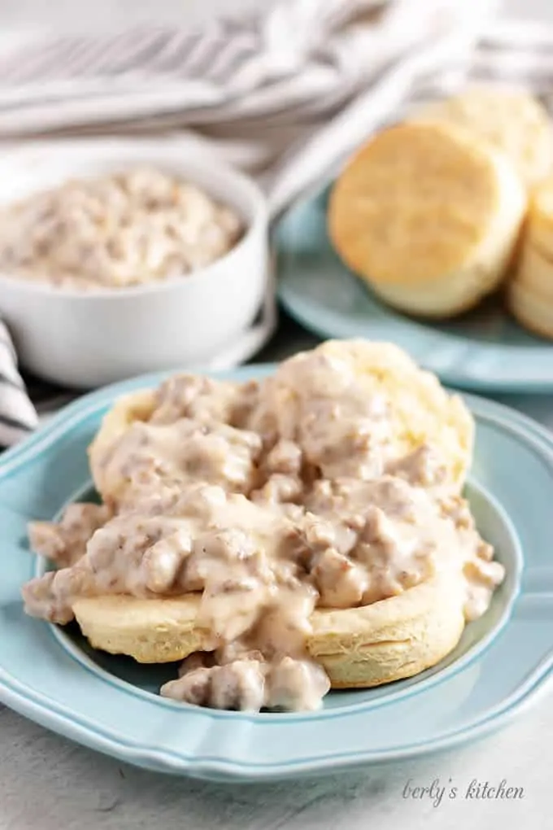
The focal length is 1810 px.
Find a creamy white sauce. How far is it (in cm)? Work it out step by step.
Location: (265, 527)
Edges: (40, 550), (464, 500)
Span in the image = √((464 - 40)² + (550 - 500)²) = 427 px
Actual span ≈ 11.8 cm
Distance from the camera = focal length · actual span / span in the image = 1810 · 11.8 / 427 = 50.0 cm
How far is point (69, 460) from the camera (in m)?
0.565
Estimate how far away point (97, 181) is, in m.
0.663
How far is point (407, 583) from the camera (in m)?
0.487
